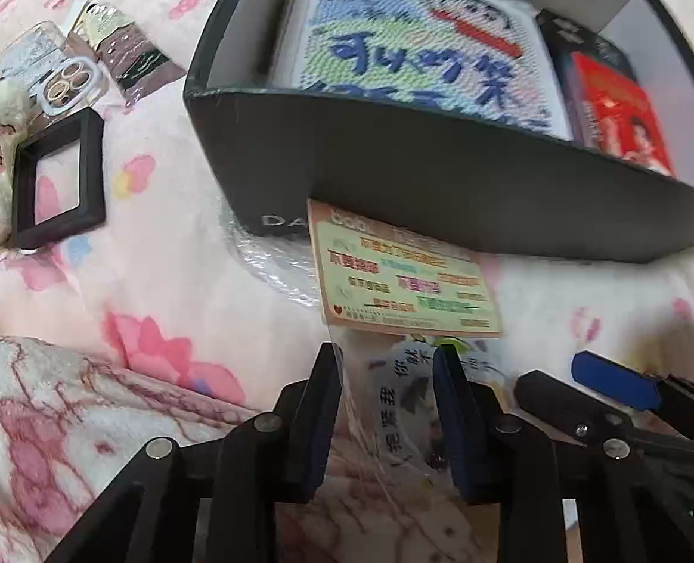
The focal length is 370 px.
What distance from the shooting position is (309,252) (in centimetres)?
17.9

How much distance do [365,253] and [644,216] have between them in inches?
5.35

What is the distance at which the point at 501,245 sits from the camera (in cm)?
18.1

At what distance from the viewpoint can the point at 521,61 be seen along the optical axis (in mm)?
178

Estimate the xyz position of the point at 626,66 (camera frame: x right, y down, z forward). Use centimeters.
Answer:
(23.0, -18.0, 20.1)

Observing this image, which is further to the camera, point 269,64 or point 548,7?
point 548,7

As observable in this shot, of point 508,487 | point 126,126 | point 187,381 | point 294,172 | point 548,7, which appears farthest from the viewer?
point 548,7

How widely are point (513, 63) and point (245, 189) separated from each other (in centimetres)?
17.3

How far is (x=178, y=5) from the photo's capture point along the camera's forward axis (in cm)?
20.1

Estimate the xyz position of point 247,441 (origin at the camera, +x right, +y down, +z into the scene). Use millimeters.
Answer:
(-23, 36, 76)

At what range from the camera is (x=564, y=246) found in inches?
6.91

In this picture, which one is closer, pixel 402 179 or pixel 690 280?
pixel 402 179

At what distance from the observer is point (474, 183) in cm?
12.3

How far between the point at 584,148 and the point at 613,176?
0.025 m

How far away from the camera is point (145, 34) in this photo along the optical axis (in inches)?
7.61

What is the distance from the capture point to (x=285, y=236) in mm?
178

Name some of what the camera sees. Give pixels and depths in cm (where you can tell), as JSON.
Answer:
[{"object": "dark grey box", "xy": [446, 183], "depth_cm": 12.4}, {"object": "fluffy patterned sleeve", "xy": [29, 438]}, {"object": "clear phone case", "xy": [52, 74]}, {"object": "red book", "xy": [618, 117], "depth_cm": 18.1}, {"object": "small card packet", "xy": [129, 50], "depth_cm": 18.8}]
